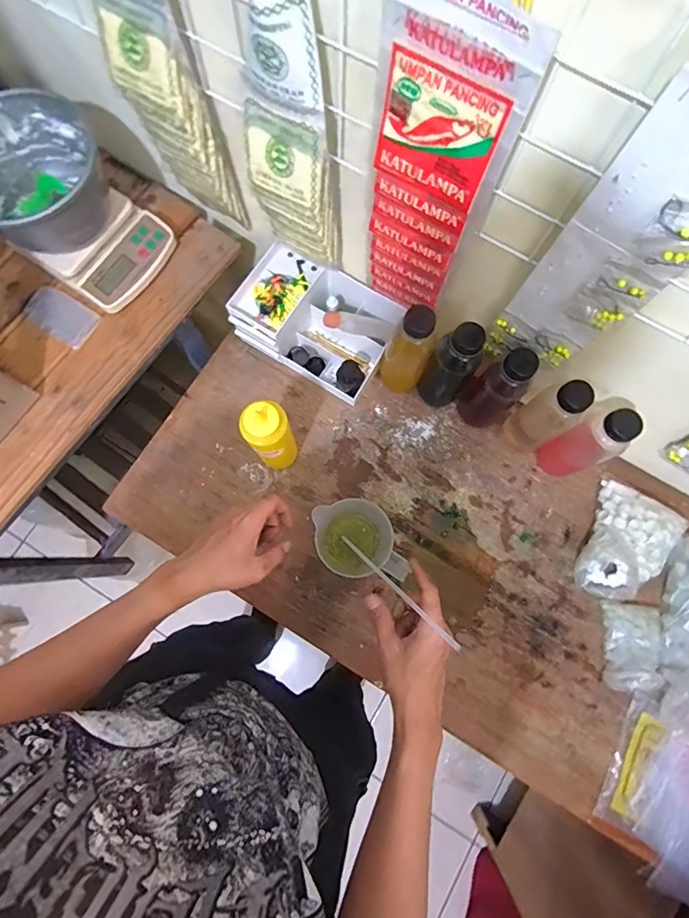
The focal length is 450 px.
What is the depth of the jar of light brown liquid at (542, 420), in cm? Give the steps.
Opposite edges: (508, 441), (591, 385)
Physical size ≈ 14.2 cm
Size in the image = √((591 − 508)² + (441 − 385)²) = 100 px
Distance from the camera = focal length × physical size / size in the image = 450 × 14.2 / 100 = 63.9 cm
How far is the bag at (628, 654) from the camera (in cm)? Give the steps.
Opposite edges: (630, 603), (632, 693)
Physical size ≈ 12.7 cm
Size in the image = √((632 − 630)² + (693 − 603)²) = 90 px
Distance from the camera = focal length × physical size / size in the image = 450 × 12.7 / 90 = 63.5 cm
